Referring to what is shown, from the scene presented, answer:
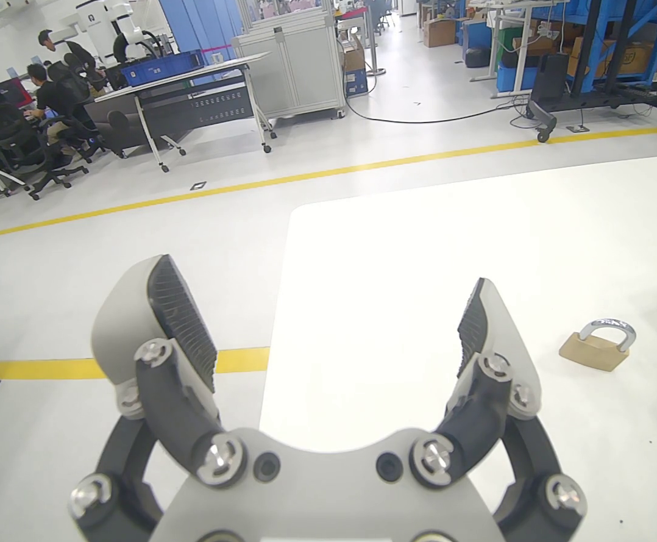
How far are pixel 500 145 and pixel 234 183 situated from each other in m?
1.962

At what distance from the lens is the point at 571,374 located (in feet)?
0.842

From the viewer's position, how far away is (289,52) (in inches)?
104.71

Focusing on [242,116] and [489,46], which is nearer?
[242,116]

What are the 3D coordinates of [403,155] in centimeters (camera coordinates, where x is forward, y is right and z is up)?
(208.9, 54.4, 84.4)

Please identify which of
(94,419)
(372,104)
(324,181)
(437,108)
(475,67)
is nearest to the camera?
(94,419)

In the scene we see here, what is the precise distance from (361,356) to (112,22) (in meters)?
4.157

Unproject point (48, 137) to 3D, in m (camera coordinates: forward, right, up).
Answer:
(3.314, -3.383, 1.605)

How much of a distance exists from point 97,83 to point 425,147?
12.441ft

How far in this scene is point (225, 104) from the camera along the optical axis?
2576 mm

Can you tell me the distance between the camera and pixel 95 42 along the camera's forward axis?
9.104 ft

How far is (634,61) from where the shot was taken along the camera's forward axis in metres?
1.873

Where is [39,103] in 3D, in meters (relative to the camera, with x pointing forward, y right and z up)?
(3.176, -3.416, 1.969)

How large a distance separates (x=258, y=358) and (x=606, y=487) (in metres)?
1.087

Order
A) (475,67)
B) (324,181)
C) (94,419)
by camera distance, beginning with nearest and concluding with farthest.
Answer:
(94,419) → (324,181) → (475,67)

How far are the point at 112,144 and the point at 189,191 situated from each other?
186.3 cm

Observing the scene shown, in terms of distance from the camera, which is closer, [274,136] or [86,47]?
[274,136]

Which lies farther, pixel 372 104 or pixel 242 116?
pixel 372 104

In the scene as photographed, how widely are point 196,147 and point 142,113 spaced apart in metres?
0.569

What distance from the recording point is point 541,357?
273mm

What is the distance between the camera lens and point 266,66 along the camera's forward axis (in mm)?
2742

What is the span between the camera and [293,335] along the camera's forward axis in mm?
346

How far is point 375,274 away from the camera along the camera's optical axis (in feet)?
1.260
